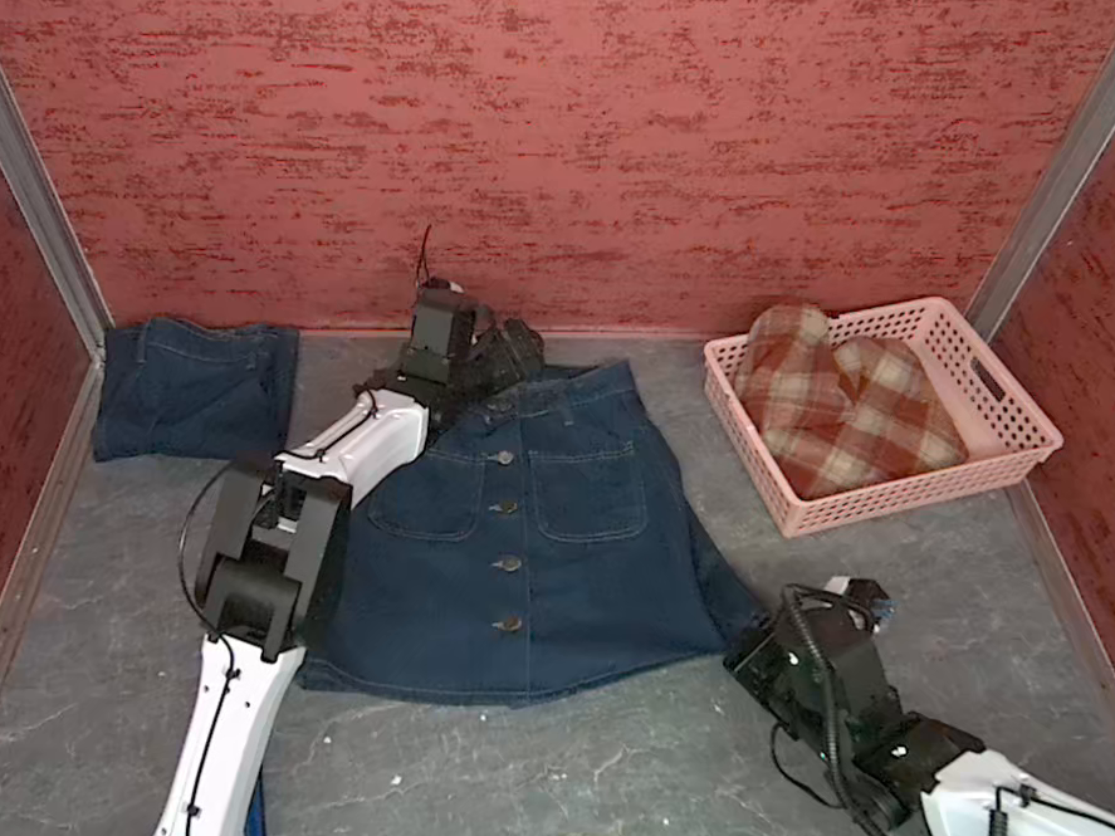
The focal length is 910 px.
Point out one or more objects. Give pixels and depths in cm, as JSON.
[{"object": "red cloth in basket", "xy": [830, 414], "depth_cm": 107.1}]
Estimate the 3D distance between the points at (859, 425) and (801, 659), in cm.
51.2
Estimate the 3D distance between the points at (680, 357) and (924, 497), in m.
0.350
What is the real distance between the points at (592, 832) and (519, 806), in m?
0.071
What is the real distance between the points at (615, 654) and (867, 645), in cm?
30.5
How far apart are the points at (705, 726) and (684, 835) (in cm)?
10.9
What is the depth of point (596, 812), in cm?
84.5
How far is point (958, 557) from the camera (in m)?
1.040
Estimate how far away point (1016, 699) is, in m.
0.926
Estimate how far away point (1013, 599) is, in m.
1.004
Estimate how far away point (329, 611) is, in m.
0.688
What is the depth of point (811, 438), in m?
1.093
